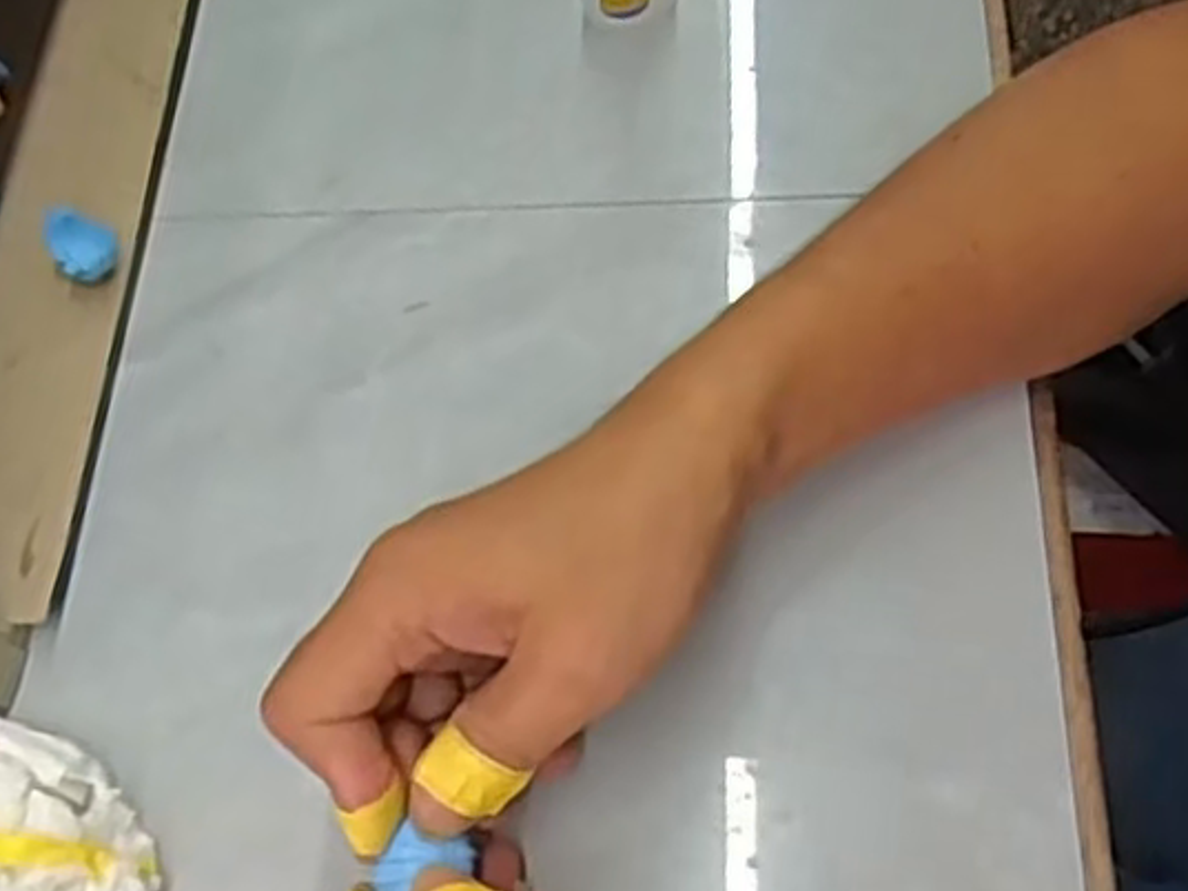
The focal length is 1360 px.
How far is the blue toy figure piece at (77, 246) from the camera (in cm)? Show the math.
Opposite edges: (76, 209), (76, 284)
Physical size ≈ 2.6 cm
Apparent size = 284 − 209 = 75 px
Depth = focal length × physical size ÷ apparent size = 1360 × 2.6 ÷ 75 = 47.1 cm
